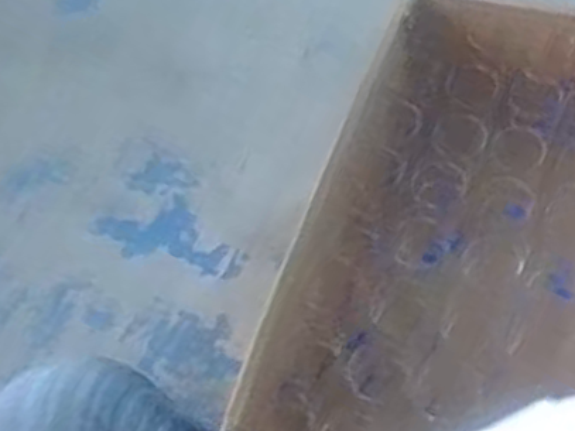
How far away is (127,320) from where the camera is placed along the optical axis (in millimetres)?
1087

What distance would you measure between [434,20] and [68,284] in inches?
20.44

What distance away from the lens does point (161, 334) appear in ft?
3.532

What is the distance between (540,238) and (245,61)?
545 millimetres

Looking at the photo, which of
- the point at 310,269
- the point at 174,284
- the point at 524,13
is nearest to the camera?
the point at 310,269

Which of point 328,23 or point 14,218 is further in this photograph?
point 328,23

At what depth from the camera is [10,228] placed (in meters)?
1.192

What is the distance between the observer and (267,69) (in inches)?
49.47

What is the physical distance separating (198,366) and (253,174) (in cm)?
25.0

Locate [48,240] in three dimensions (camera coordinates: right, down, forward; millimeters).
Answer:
(-282, 29, 1173)

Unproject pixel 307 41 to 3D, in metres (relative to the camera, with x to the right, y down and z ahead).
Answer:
(0.029, -0.241, 1.298)

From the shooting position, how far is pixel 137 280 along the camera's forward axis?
43.96 inches

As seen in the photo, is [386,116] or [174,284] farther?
[174,284]

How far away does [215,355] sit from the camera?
1.054 metres

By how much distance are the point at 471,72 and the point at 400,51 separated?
7.8 cm

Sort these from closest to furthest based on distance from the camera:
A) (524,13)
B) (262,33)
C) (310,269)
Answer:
(310,269)
(524,13)
(262,33)

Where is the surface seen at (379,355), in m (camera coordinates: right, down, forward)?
(0.083, 0.124, 0.836)

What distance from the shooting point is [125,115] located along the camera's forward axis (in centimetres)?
124.7

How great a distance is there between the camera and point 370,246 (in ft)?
2.879

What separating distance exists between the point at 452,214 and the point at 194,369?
34.5 cm

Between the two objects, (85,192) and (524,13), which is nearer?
(524,13)

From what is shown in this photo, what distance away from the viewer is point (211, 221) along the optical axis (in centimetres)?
114.5

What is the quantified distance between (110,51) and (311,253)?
0.583 m
